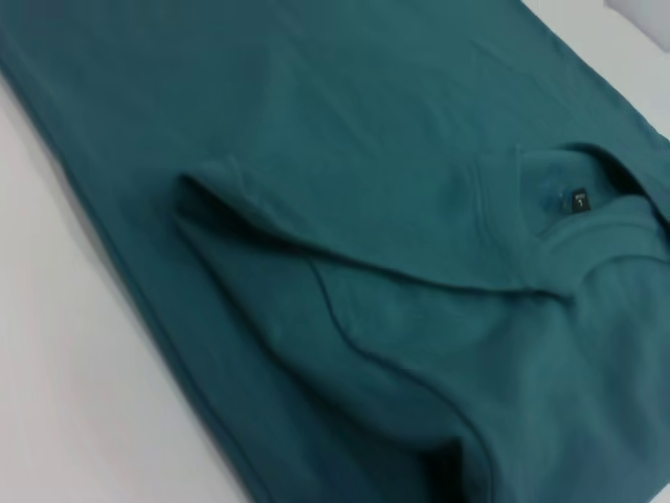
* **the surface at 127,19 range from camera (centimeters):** 31.6
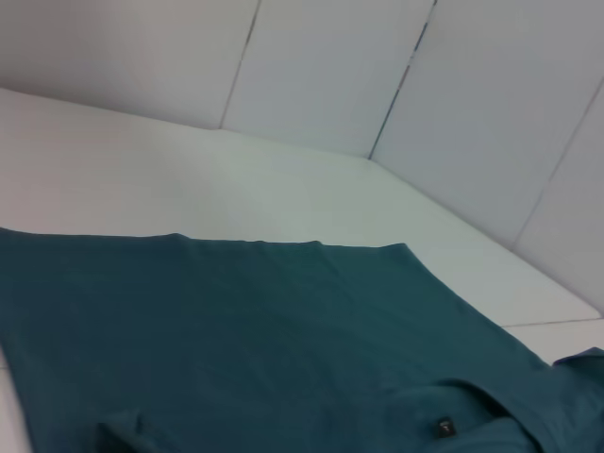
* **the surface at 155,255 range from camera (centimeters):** 54.4
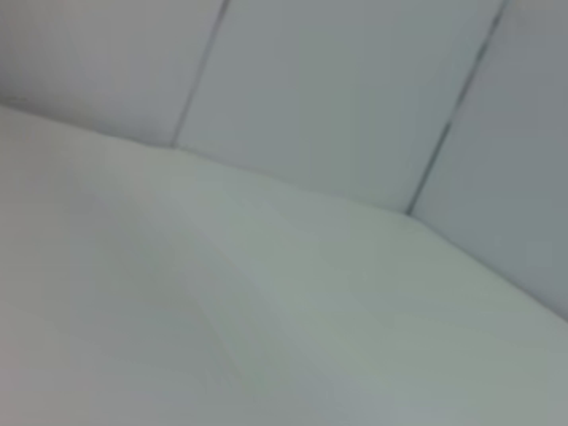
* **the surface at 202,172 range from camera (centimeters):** 107.7
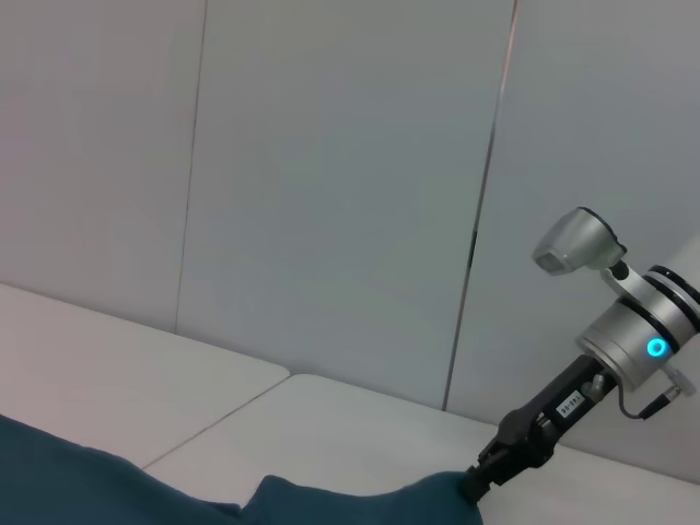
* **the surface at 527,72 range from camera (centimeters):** 71.9
